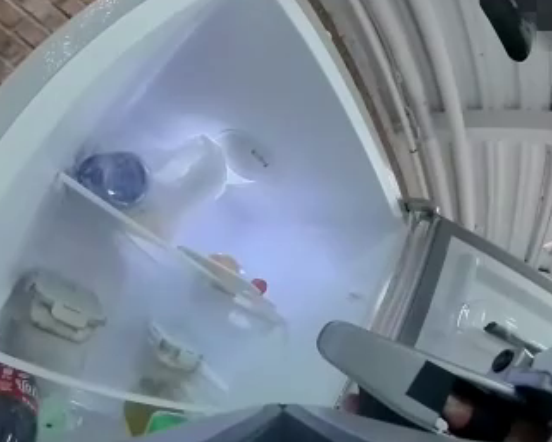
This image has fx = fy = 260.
**Question:** What's the depth to the spot at pixel (415,341), in centimeters?
**Answer:** approximately 30.6 cm

**Question:** Could you check if the spot at pixel (272,121) is closer to the camera than 20 cm? Yes or no?
**Answer:** no

**Question:** From the camera, how far is the spot at pixel (253,229), in centimeters?
**Answer:** approximately 68.4 cm

**Question:** How far off is the spot at pixel (190,171) from whoever took this picture, in centimeters?
**Answer:** approximately 41.4 cm

**Question:** Find out if the spot at pixel (473,219) is farther than 330 cm from the camera
Yes or no?
**Answer:** no

**Question:** depth of the spot at pixel (282,392)
(Unit: centimeters)
**Answer:** approximately 36.6 cm

